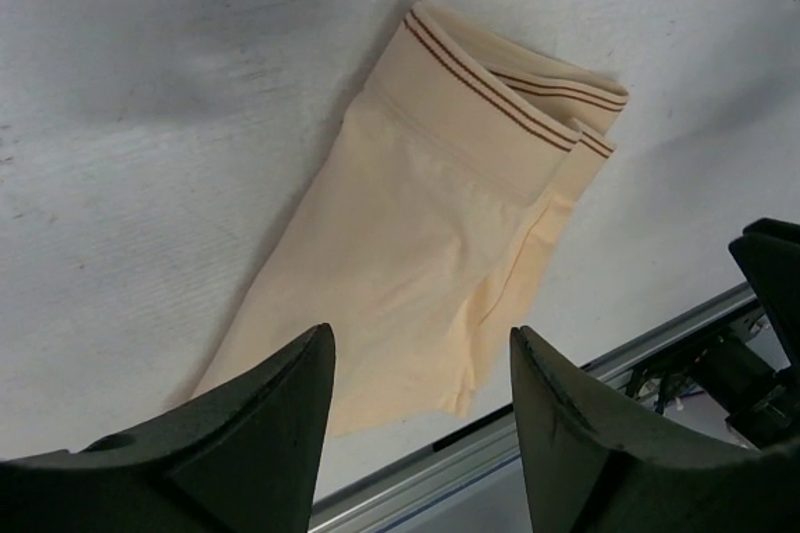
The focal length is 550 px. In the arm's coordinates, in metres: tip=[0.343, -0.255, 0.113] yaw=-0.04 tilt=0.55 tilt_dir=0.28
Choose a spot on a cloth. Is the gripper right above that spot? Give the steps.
Cloth: at (419, 241)
Spot straight below the gripper: (306, 170)
Offset right in the image ≈ 0.032 m
Offset up in the image ≈ -0.024 m
Image right, in the arm's axes = (cos(yaw), sin(yaw)) = (cos(-0.04), sin(-0.04)) = (0.999, -0.040)
Image up, in the arm's axes = (-sin(yaw), cos(yaw)) = (0.040, 0.999)
Move = offset right × image right + offset up × image up = 0.032 × (0.999, -0.040) + (-0.024) × (0.040, 0.999) = (0.031, -0.025) m
Goal = tip + move = (0.343, -0.255) + (0.031, -0.025) = (0.374, -0.280) m
Length of the move = √(0.031² + (-0.025)²) = 0.040 m
Lined up (within 0.02 m)? 0.040 ≥ 0.02, so no
